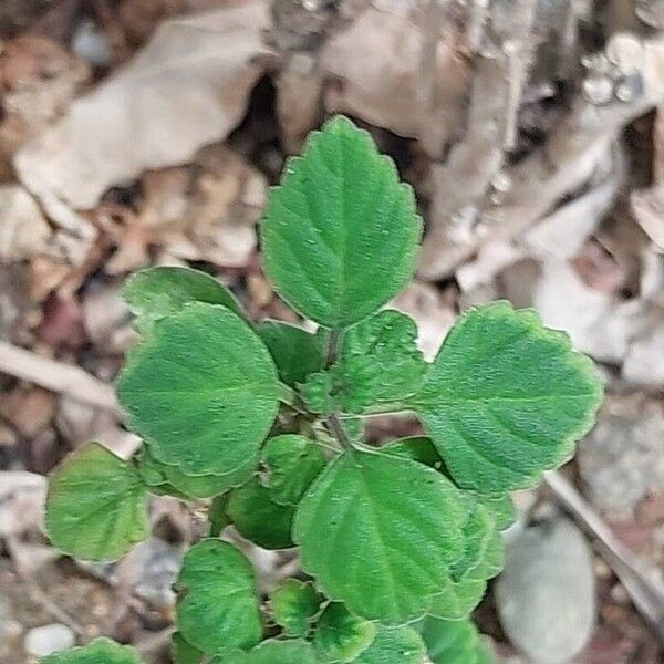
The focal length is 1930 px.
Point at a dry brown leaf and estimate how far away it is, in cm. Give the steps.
Position in the image: (392, 75)
Opposite edges: (329, 41), (460, 113)
Size in pixels = sqrt((460 - 329)^2 + (113 - 41)^2) = 149 px
Physical size: about 3.4 cm
Distance from the camera = focal length * physical size / size in pixels = 1930 * 3.4 / 149 = 44.0 cm
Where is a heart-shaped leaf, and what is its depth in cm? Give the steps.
Position in the image: (506, 400)
Opposite edges: (479, 490), (532, 311)
Size in pixels = sqrt((532 - 479)^2 + (490 - 311)^2) = 187 px
Physical size: about 2.8 cm
Distance from the camera = focal length * physical size / size in pixels = 1930 * 2.8 / 187 = 28.9 cm
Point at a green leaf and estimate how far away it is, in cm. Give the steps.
Position in the image: (341, 228)
Opposite edges: (332, 328), (345, 120)
Size in pixels = sqrt((345 - 332)^2 + (328 - 120)^2) = 208 px
Physical size: about 3.0 cm
Distance from the camera = focal length * physical size / size in pixels = 1930 * 3.0 / 208 = 27.8 cm
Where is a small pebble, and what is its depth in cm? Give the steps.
Position in the image: (49, 640)
Opposite edges: (23, 645), (73, 634)
Size in pixels = sqrt((73 - 23)^2 + (645 - 634)^2) = 51 px
Physical size: about 1.2 cm
Distance from the camera = focal length * physical size / size in pixels = 1930 * 1.2 / 51 = 45.4 cm
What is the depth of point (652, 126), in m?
0.458
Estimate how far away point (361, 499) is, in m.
0.281
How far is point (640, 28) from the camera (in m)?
0.416
